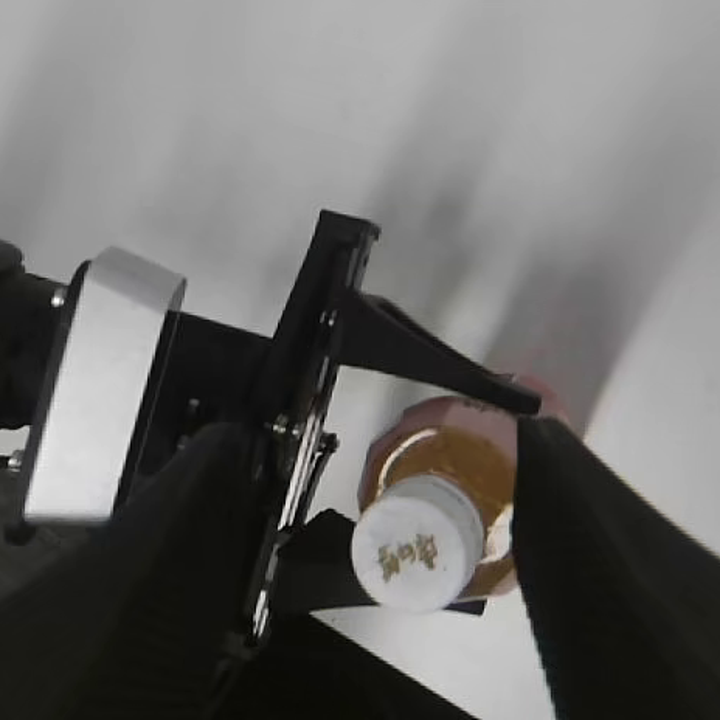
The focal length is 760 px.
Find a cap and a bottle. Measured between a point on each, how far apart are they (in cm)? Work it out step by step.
Cap: pixel (419, 537), depth ~ 18.4 cm
Bottle: pixel (436, 486), depth ~ 19.4 cm
Difference across the image ~ 1.1 cm
Depth difference = 19.4 - 18.4 = 1.0 cm
Straight-line distance = sqrt(difference across the image**2 + depth difference**2) = sqrt(1.1**2 + 1.0**2) = 1.5 cm
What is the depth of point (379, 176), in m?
0.415
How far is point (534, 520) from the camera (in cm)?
10.6
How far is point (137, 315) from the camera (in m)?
0.199
